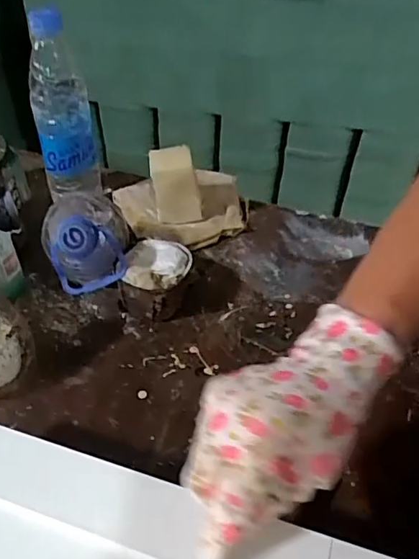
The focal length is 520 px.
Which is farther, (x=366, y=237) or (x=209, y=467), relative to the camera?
(x=366, y=237)

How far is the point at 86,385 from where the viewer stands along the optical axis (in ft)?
1.539

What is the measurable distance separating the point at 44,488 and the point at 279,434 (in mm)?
150

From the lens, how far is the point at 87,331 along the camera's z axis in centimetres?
51.7

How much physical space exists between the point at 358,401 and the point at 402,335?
4.6 centimetres

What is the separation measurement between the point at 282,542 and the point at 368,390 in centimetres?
9.6

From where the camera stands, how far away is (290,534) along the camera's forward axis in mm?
283

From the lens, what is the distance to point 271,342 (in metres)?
0.509

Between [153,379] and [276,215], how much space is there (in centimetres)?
26.7

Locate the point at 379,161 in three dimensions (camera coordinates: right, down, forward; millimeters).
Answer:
(326, -221, 1113)

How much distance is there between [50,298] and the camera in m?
0.543

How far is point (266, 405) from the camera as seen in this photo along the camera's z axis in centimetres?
26.2

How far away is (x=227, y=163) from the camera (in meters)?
1.220

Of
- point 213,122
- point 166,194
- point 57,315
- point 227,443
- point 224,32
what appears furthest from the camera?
point 213,122

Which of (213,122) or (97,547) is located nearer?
(97,547)

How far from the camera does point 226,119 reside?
1137 millimetres

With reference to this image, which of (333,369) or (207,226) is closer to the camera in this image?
(333,369)

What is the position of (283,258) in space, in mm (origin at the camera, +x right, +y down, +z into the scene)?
(78, -20, 591)

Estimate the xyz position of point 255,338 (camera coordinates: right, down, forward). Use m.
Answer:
(0.044, 0.058, 0.515)

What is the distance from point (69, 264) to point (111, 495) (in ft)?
0.866

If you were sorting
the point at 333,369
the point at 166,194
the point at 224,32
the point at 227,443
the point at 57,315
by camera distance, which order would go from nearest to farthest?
1. the point at 227,443
2. the point at 333,369
3. the point at 57,315
4. the point at 166,194
5. the point at 224,32

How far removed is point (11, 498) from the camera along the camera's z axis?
11.55 inches

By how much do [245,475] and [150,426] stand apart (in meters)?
0.209
